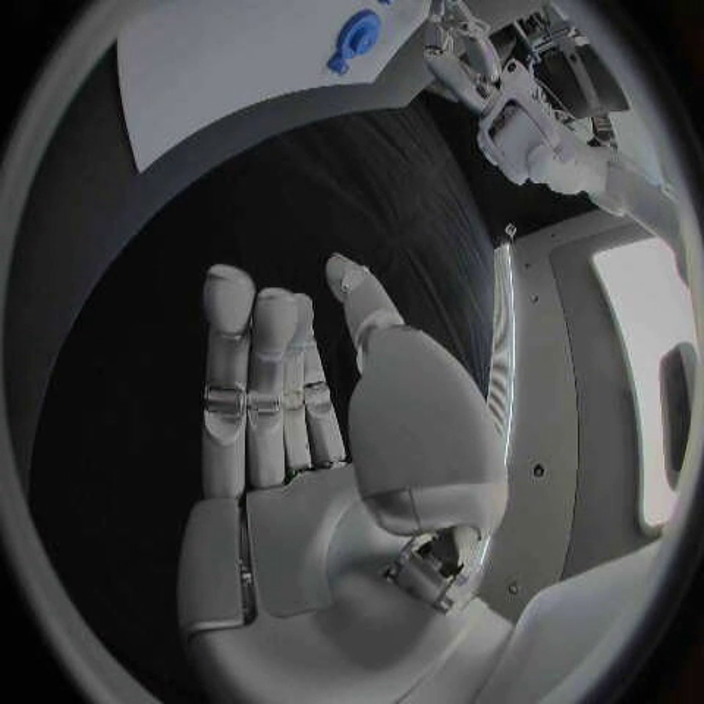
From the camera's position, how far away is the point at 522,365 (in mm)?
1373

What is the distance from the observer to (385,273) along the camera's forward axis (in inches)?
35.03

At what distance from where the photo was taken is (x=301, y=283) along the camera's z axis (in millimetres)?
632

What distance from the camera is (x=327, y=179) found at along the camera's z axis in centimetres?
71.1

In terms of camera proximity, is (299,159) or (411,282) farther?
(411,282)

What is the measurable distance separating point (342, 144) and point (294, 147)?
11.75 inches

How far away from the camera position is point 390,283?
910 millimetres

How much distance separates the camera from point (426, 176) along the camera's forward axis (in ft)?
4.061

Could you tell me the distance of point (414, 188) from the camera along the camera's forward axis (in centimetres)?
111.5

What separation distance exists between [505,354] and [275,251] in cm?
208.9

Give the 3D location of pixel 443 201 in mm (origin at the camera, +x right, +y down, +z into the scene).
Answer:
(820, -1017, 1370)

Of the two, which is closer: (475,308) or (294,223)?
(294,223)

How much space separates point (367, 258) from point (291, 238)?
35.2cm

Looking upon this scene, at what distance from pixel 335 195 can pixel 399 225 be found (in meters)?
0.423

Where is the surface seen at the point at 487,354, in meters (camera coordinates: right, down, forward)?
(1.437, 0.023, 1.712)

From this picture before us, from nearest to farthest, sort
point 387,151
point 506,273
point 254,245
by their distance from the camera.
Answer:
point 254,245 → point 387,151 → point 506,273

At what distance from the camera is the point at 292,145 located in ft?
1.998

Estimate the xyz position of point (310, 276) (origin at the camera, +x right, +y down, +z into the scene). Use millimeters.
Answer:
(-126, -207, 654)

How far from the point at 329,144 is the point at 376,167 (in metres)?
0.306

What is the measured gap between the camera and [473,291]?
1.567m

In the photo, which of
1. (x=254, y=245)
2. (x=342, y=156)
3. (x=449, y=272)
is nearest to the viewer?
(x=254, y=245)

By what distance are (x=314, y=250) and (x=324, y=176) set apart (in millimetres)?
300

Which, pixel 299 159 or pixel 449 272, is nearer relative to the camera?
pixel 299 159
